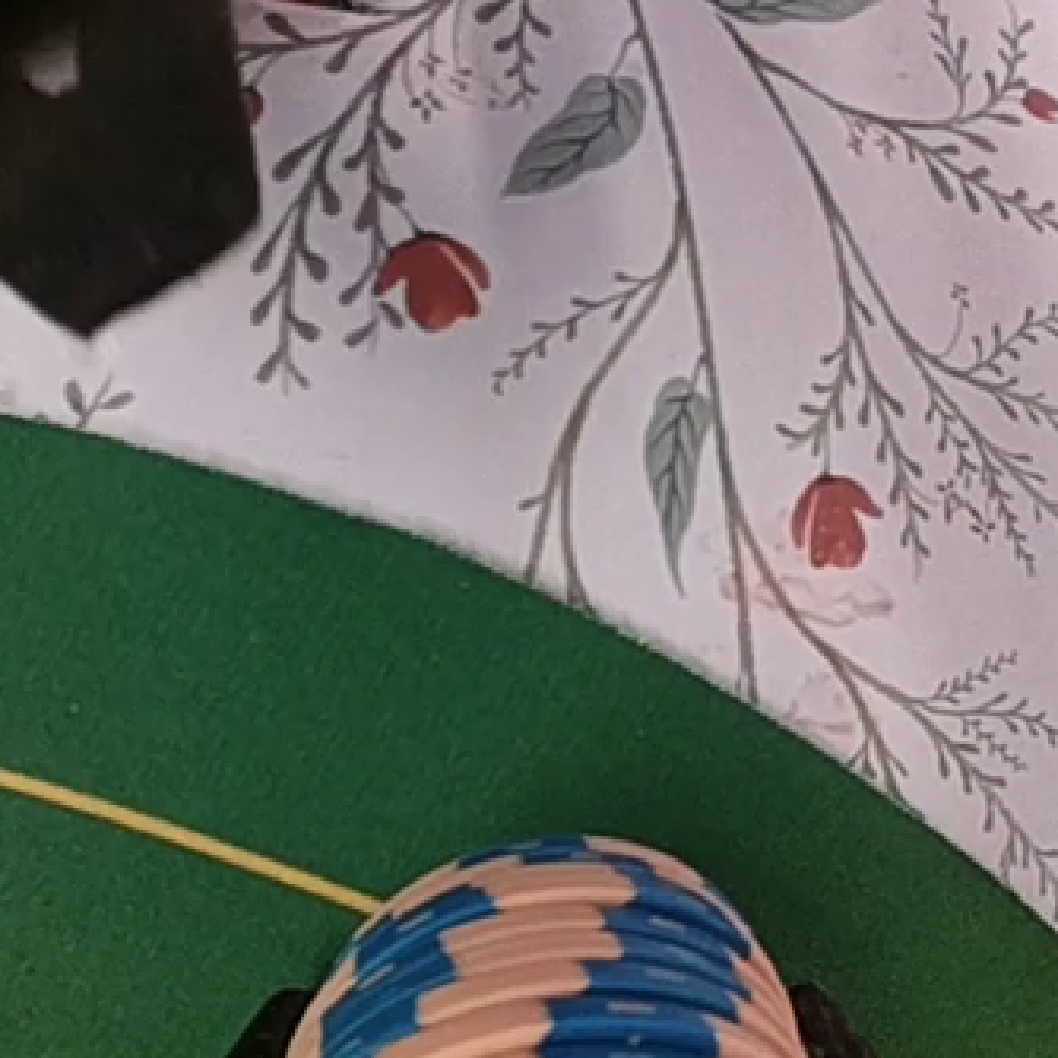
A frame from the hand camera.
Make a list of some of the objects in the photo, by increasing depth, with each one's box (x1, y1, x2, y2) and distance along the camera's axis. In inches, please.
red object: [374, 234, 491, 333]; 4.6 in
red object: [792, 475, 881, 570]; 4.8 in

